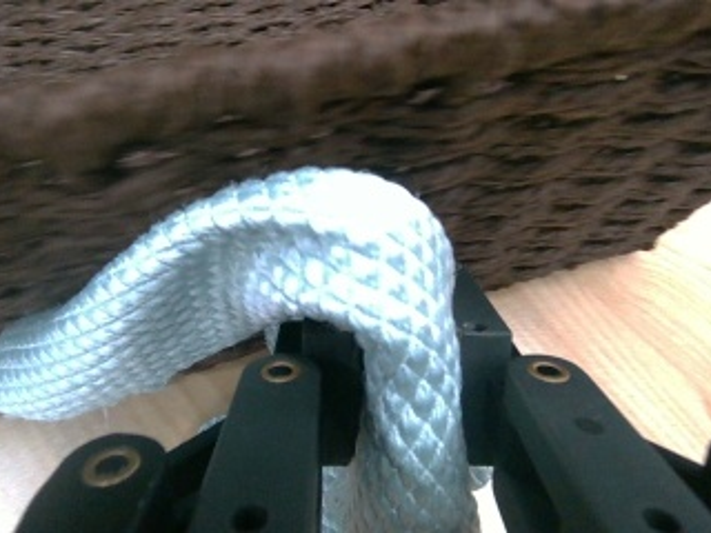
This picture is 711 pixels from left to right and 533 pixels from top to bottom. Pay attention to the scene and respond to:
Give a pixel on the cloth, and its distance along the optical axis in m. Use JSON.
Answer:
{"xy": [316, 276], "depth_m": 0.072}

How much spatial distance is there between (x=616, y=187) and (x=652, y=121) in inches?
1.02

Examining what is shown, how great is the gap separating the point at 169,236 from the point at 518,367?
0.185 ft

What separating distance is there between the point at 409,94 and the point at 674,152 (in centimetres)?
8.2

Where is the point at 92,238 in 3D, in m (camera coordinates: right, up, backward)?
(-0.046, 0.005, -0.083)

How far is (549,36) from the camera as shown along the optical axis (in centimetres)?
7.6

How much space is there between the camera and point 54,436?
0.494 feet

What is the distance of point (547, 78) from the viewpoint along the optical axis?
3.34 inches

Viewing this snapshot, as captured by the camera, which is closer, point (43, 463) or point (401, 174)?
point (401, 174)

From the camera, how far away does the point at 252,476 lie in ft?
0.171

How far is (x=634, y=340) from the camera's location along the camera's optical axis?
6.94 inches

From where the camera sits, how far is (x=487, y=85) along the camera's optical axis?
0.082 m

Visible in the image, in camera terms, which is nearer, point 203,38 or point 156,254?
point 156,254

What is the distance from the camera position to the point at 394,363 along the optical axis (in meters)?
0.070

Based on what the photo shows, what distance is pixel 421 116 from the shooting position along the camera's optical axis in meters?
0.084

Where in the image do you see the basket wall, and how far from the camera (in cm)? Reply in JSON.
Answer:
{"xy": [207, 134], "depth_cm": 7.5}

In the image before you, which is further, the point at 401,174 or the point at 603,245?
the point at 603,245

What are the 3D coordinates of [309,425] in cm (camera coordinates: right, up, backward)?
(-0.6, -2.0, -6.1)

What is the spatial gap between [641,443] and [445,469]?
27mm
